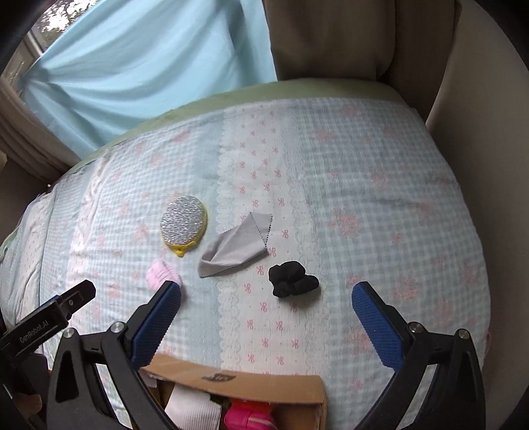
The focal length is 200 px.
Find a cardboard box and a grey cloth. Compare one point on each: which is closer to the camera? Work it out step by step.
Cardboard box: at (298, 397), depth ≈ 16.9 cm
Grey cloth: at (243, 242), depth ≈ 34.1 cm
Compare the depths: 16.9 < 34.1
Answer: cardboard box
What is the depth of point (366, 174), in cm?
34.1
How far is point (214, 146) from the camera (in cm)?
43.6
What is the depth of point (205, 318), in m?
0.310
